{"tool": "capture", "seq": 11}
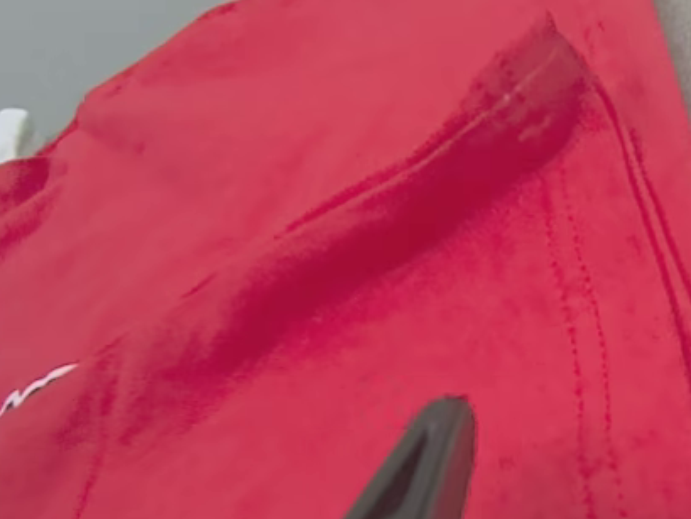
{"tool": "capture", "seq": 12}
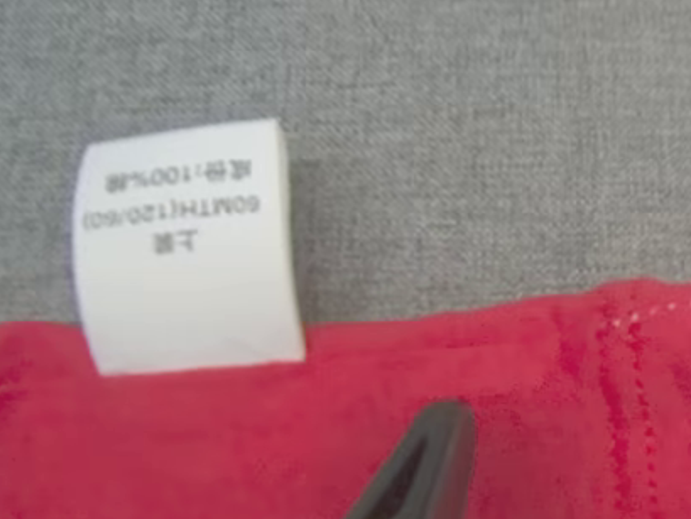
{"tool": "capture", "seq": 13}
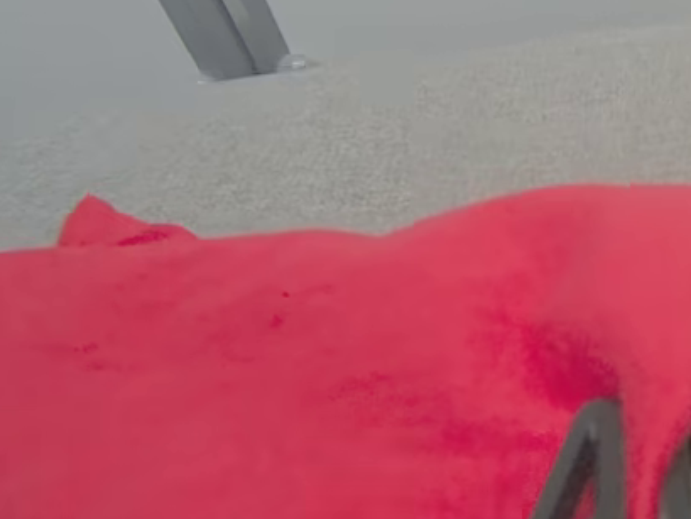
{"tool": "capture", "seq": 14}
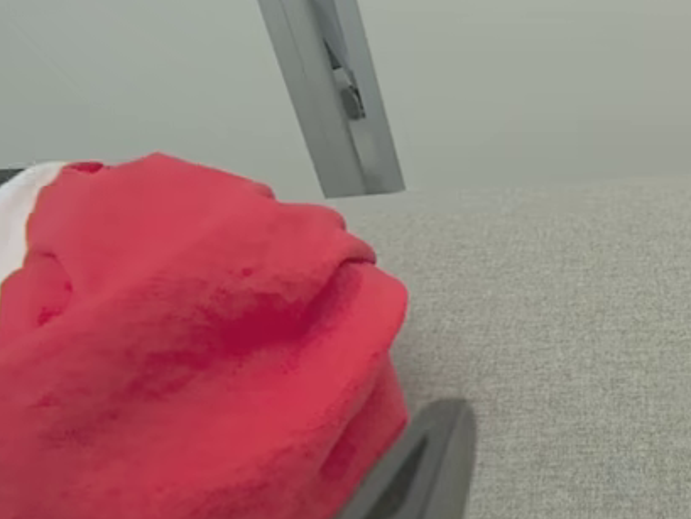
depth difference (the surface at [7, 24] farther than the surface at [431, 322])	0.485 m.
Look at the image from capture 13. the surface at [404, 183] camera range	0.281 m.
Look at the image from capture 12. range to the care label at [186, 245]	0.117 m.
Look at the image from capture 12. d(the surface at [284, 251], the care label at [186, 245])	0.012 m.
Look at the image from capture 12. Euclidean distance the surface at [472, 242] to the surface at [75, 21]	0.078 m.
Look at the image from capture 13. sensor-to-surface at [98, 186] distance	0.340 m.
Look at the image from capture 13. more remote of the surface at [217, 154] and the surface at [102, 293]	The surface at [217, 154].
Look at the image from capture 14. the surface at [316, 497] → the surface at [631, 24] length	0.548 m.
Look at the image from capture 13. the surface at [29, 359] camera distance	0.209 m.
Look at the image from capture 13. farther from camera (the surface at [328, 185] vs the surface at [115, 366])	The surface at [328, 185].
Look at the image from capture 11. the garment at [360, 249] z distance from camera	0.162 m.
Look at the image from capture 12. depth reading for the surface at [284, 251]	0.115 m.
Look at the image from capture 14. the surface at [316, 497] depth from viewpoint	0.217 m.
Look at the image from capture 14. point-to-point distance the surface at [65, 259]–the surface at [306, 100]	0.549 m.
